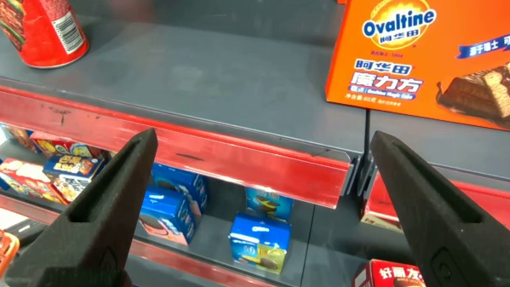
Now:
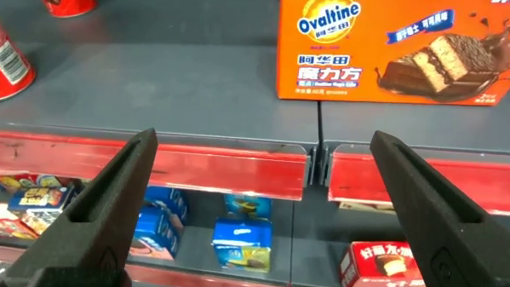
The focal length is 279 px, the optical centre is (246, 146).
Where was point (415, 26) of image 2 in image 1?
[494, 42]
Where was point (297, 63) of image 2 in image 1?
[353, 67]
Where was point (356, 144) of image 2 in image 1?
hidden
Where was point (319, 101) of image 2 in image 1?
[369, 110]
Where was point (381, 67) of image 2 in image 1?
[445, 82]
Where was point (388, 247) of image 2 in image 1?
[410, 271]
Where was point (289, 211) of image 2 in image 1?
[308, 216]
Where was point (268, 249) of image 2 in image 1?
[284, 251]
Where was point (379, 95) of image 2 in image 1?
[436, 112]
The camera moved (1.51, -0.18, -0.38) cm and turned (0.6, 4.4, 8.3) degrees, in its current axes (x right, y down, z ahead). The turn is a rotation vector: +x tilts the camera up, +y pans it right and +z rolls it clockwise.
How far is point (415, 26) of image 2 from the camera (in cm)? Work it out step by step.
Same point in image 1: (494, 42)
Lens distortion: small
Corrected for the turn = (494, 42) rotated by (-0.6, -4.4, -8.3) degrees = (441, 20)
Disparity in x = 441 - 415 = 26 px
Pixels from centre = 441 - 246 = 195 px
Depth = (focal length * move right - pixels from centre * move ahead) / disparity = (279 * 1.51 - 195 * (-0.38)) / 26 = (421.29 - (-74.1)) / 26 = 495.39 / 26 = 19.1 cm
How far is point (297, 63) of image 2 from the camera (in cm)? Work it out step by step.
Same point in image 1: (353, 67)
Lens distortion: small
Corrected for the turn = (353, 67) rotated by (-0.6, -4.4, -8.3) degrees = (317, 59)
Disparity in x = 317 - 297 = 20 px
Pixels from centre = 317 - 246 = 71 px
Depth = (focal length * move right - pixels from centre * move ahead) / disparity = (279 * 1.51 - 71 * (-0.38)) / 20 = (421.29 - (-26.98)) / 20 = 448.27 / 20 = 22.4 cm
